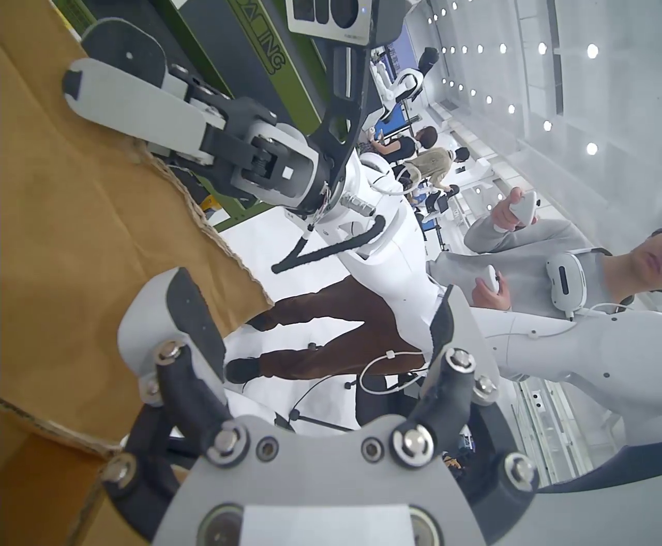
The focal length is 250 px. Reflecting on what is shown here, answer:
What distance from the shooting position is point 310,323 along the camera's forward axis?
174.5 centimetres

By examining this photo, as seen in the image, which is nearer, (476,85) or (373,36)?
(373,36)

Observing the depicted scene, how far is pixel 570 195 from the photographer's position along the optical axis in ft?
14.047

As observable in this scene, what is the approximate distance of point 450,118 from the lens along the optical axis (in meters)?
6.101

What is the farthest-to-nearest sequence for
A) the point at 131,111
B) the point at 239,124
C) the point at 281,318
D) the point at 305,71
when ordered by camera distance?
the point at 281,318 → the point at 305,71 → the point at 239,124 → the point at 131,111

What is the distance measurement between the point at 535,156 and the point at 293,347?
6.337 meters

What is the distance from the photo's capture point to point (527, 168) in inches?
199.82

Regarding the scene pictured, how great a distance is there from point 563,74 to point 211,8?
5.394 meters

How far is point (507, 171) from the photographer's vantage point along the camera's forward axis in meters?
5.349

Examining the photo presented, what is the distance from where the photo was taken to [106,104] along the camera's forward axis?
0.086m

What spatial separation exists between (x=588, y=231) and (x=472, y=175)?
2393mm

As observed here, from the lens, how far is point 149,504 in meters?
0.055

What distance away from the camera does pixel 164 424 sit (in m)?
0.071

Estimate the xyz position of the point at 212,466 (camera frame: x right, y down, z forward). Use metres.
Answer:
(-0.025, 0.044, 0.054)

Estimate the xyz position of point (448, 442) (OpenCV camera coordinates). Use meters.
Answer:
(0.034, 0.044, 0.063)

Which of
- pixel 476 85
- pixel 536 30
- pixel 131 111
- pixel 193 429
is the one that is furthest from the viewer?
pixel 476 85

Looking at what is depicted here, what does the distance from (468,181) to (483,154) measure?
3.489 feet

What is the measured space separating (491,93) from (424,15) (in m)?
2.276

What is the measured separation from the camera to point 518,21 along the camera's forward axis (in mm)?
3632

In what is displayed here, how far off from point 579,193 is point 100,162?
6.305 meters

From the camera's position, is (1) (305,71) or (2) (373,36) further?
(1) (305,71)

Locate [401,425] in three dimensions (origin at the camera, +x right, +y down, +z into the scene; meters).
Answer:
(0.020, 0.037, 0.060)
